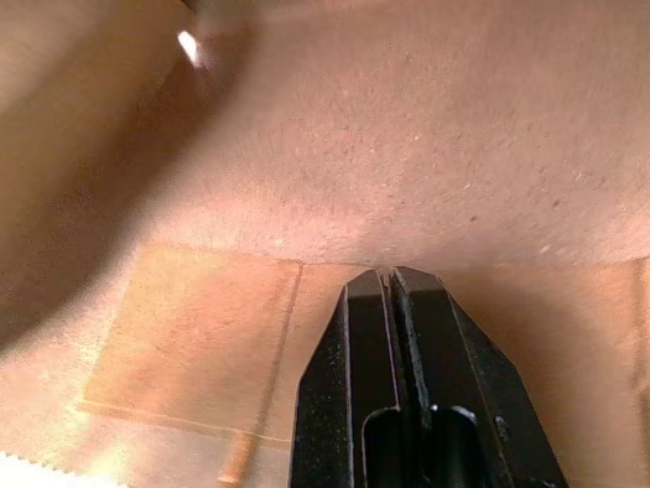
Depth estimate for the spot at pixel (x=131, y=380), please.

112mm

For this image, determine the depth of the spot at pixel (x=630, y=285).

94mm

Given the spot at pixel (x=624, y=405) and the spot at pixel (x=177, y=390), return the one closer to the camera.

the spot at pixel (x=624, y=405)

